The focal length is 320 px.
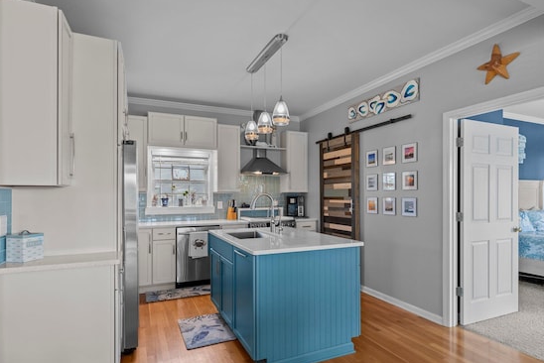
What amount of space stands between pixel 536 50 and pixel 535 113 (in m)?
3.62

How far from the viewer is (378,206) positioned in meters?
4.08

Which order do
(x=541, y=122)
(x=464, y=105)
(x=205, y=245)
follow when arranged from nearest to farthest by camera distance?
(x=464, y=105), (x=205, y=245), (x=541, y=122)

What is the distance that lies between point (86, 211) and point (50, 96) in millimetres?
784

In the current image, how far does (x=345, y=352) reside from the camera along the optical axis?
8.52ft

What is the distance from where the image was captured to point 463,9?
2.49 m

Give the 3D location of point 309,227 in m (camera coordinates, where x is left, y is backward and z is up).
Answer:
(-0.64, -5.43, -0.78)

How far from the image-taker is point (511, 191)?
3.52 m

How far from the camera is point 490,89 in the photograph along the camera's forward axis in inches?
110

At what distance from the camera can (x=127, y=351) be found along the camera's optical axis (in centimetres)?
272

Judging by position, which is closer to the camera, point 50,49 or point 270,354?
point 50,49

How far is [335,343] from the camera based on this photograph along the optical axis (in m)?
2.58

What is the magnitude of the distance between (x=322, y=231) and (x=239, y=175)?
65.2 inches

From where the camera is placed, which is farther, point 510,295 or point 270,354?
point 510,295

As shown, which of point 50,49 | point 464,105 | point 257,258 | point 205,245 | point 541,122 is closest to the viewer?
point 50,49

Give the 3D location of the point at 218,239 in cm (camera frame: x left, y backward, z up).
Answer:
(53, -327, -59)

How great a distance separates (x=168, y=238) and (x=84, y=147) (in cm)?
242

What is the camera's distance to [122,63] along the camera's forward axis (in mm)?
2453

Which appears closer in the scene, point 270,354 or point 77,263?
point 77,263

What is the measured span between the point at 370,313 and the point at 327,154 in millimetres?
2549

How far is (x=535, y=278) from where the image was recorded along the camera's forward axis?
4487mm

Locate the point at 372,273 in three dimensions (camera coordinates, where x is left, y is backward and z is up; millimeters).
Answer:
(-1327, -4175, -1208)

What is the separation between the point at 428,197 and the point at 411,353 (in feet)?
5.10
